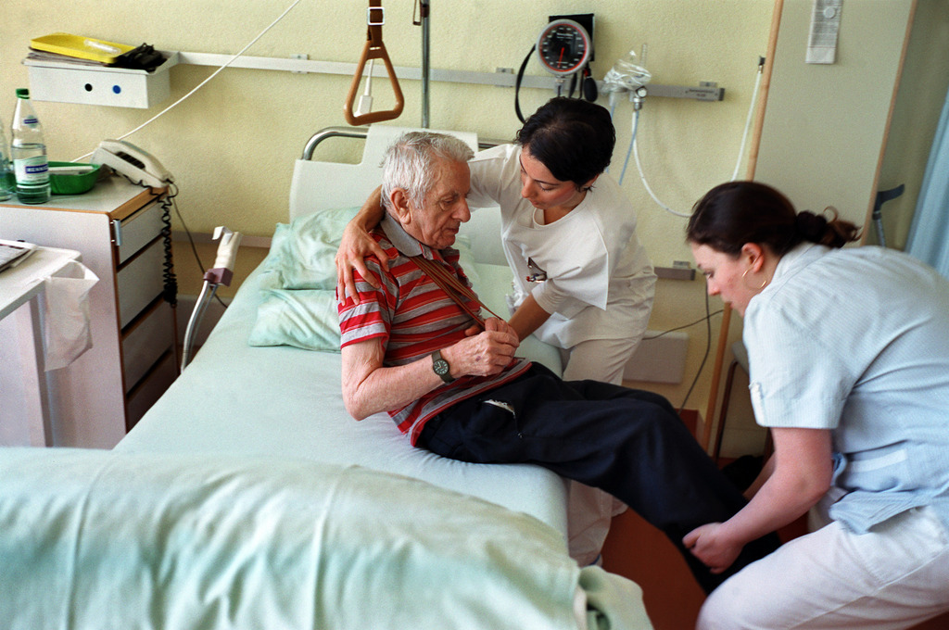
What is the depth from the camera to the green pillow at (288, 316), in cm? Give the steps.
Opposite edges: (250, 334), (340, 334)
Physical span across the line of sight ≈ 25.1 cm
Span in pixels = 340 − 250 = 90 px
Focal length ≈ 770 px
Distance = focal length × physical span ÷ span in pixels = 770 × 25.1 ÷ 90 = 214.7 cm
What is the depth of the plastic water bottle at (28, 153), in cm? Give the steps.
Opposite edges: (19, 88), (35, 204)
Physical span across the line of sight ≈ 33.6 cm
Span in pixels = √((35 − 19)² + (204 − 88)²) = 117 px
Distance = focal length × physical span ÷ span in pixels = 770 × 33.6 ÷ 117 = 221.1 cm
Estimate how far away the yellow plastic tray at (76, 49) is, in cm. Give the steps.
Opposite edges: (30, 43), (134, 47)
Physical span across the line of sight ≈ 33.9 cm
Span in pixels = √((134 − 30)² + (47 − 43)²) = 104 px
Distance = focal length × physical span ÷ span in pixels = 770 × 33.9 ÷ 104 = 251.0 cm
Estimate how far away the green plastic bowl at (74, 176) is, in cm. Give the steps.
Opposite edges: (49, 172), (99, 175)
Physical span across the line of sight ≈ 15.3 cm
Span in pixels = √((99 − 49)² + (175 − 172)²) = 50 px
Distance = focal length × physical span ÷ span in pixels = 770 × 15.3 ÷ 50 = 235.6 cm
